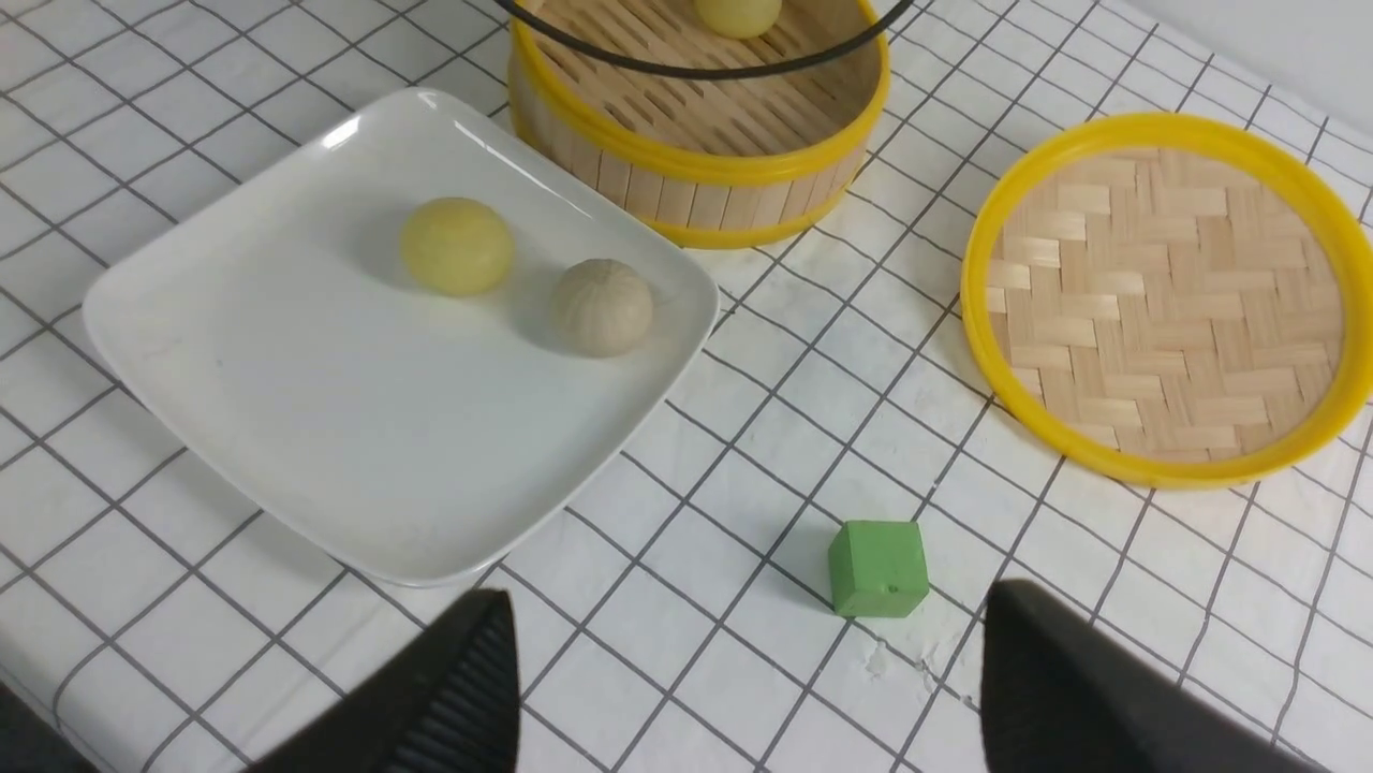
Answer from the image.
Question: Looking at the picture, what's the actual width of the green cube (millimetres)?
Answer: About 43 millimeters

